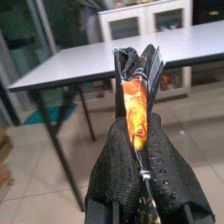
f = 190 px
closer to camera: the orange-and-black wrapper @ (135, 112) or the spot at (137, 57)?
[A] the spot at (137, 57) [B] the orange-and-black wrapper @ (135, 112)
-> [B]
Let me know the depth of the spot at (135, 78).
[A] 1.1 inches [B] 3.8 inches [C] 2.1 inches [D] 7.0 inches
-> [B]
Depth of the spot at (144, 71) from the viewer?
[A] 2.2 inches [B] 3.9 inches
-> [B]
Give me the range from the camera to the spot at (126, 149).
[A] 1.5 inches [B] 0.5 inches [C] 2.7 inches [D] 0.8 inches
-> [C]
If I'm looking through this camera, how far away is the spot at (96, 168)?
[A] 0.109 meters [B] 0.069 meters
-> [B]
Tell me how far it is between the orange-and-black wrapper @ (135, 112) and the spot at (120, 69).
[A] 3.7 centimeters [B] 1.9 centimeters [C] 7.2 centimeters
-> [A]
